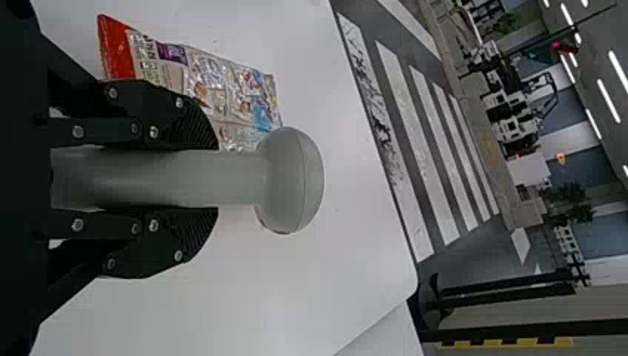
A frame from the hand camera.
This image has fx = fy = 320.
From where this photo was taken, how far away is the spot at pixel (x=608, y=134), in m? Format: JSON
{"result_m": 10.13}
What's the distance to the spot at pixel (x=197, y=334) from the camera position, in m? Format: JSON
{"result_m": 0.29}
i need the depth for the spot at pixel (x=413, y=101)
I need it in m. Format: JSON
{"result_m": 3.82}
